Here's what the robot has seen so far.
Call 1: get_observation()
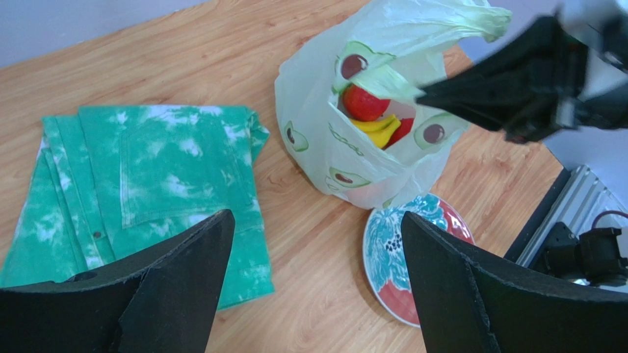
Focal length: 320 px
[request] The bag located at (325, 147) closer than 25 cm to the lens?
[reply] No
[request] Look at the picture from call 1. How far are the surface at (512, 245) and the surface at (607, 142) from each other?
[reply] Approximately 36.1 cm
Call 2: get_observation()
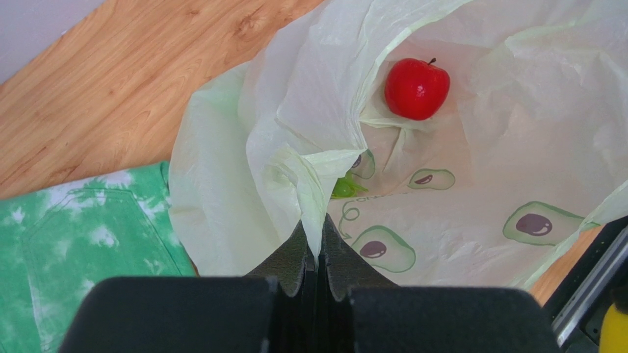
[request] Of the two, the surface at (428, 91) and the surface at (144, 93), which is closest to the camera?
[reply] The surface at (428, 91)
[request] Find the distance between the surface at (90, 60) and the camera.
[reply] Approximately 40.5 cm
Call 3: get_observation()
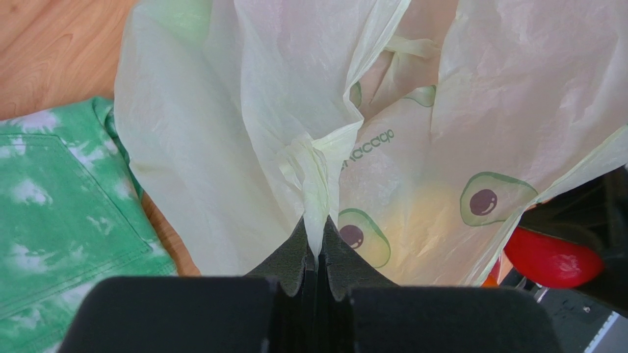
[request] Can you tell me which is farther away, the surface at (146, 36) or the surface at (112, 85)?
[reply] The surface at (112, 85)
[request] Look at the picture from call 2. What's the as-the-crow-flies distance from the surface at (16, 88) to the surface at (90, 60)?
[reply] Approximately 9.4 cm
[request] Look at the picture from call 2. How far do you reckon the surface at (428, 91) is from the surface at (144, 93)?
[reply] Approximately 34.7 cm
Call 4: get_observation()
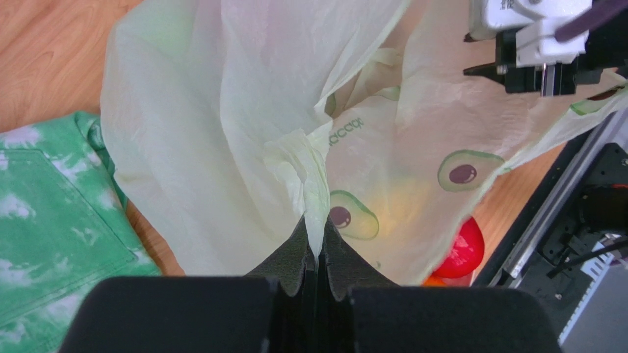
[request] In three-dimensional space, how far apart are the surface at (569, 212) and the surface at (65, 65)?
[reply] Approximately 65.3 cm
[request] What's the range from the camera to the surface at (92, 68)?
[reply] Approximately 33.4 cm
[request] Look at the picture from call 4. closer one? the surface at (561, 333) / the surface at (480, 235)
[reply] The surface at (480, 235)
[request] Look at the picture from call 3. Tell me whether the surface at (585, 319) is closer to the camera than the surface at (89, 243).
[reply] No
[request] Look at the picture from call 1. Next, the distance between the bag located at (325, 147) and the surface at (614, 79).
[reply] Approximately 25.1 cm
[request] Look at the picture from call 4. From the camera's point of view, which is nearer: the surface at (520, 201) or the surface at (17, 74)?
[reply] The surface at (17, 74)
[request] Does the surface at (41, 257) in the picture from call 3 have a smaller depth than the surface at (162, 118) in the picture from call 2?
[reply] Yes
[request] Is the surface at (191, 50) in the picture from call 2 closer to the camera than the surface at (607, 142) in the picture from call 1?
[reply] Yes
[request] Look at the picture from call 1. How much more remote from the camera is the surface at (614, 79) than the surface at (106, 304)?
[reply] Approximately 13.5 cm
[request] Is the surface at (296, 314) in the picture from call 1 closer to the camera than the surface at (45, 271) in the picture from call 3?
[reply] No
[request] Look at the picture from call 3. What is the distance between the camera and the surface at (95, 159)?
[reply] Approximately 29.3 cm
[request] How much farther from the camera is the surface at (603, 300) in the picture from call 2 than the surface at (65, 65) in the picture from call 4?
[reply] 10.1 cm
